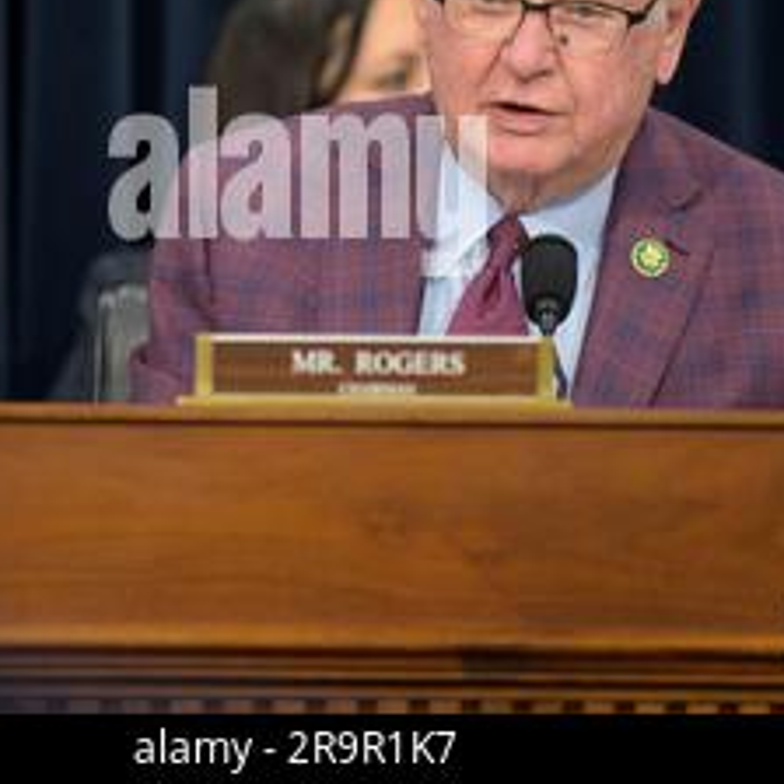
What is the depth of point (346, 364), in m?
4.09
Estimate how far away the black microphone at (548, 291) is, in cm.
459.4
